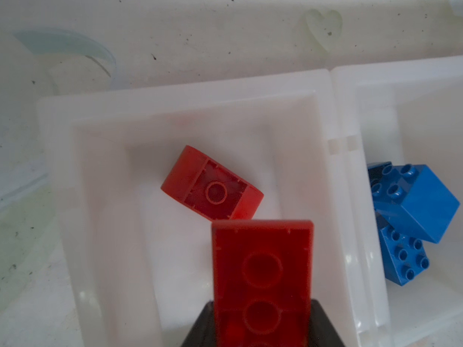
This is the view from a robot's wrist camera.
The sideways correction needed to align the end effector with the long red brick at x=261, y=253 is one millimetre left.
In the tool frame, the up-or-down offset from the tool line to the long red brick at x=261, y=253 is thirty-three millimetres up.
